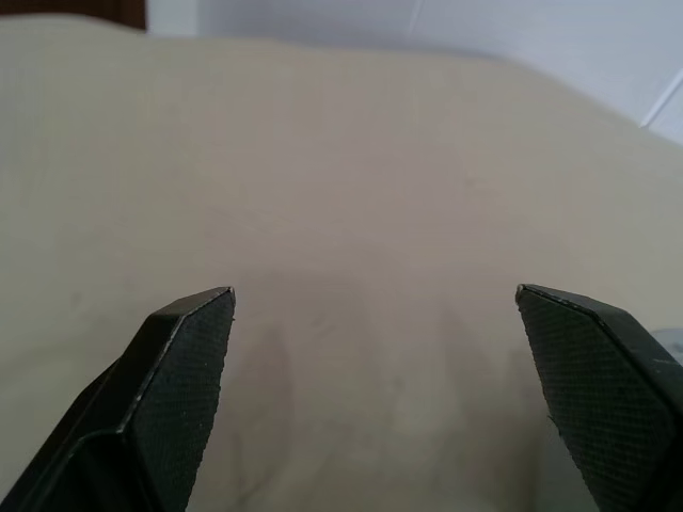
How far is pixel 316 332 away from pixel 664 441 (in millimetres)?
110

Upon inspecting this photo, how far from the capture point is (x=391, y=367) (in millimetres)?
148

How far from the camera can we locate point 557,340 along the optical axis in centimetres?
8.5

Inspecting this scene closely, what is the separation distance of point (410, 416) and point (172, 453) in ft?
0.282

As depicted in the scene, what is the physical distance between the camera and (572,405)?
0.079 m

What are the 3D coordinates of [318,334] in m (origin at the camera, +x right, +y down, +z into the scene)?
(-0.008, 0.028, 0.153)

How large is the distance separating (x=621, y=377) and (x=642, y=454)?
11 millimetres

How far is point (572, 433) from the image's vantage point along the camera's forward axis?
8.0cm

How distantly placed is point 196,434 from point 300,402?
5.6 centimetres

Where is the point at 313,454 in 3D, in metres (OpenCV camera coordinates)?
(-0.008, 0.057, 0.121)

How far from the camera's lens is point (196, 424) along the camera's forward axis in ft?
0.260

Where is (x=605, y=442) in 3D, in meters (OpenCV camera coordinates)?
(0.045, 0.031, 0.069)

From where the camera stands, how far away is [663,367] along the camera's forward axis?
0.207ft

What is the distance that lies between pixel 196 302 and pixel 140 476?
0.110 feet

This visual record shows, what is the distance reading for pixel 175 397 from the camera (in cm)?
7.0

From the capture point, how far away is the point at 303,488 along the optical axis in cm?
11.3

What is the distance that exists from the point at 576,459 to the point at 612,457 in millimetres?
12

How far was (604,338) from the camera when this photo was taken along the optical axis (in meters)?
0.070
